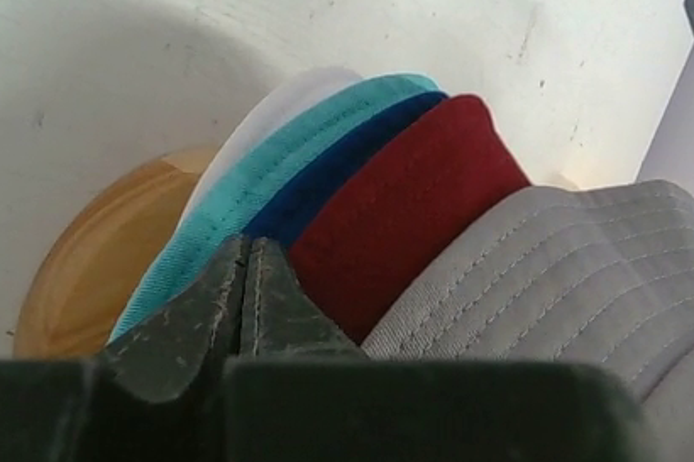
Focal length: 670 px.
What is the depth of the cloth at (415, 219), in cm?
15.4
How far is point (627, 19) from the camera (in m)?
0.604
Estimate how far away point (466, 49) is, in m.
0.415
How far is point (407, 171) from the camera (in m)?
0.147
